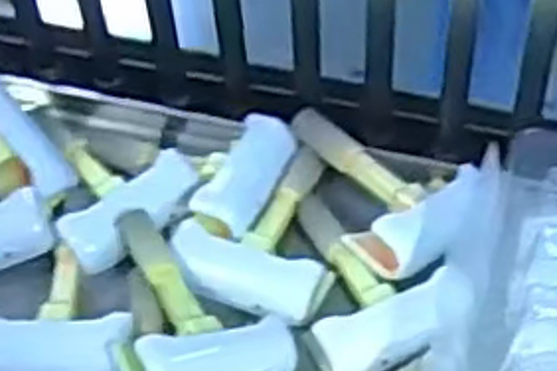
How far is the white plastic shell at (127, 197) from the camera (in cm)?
56.6
